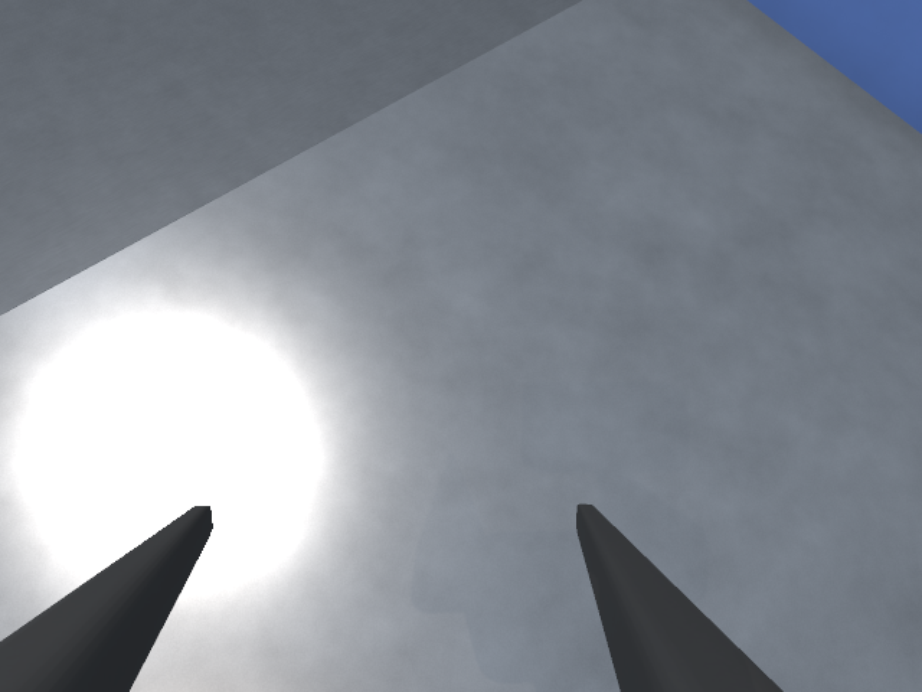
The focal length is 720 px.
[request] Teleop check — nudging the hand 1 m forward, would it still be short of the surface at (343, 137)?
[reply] nope
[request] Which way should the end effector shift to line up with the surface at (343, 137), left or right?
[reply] left
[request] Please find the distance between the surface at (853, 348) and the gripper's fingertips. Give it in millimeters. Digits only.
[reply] 450
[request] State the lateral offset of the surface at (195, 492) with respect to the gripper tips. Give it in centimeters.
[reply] 12.4 to the left
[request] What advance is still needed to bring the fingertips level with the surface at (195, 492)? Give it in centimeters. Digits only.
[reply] 22.9
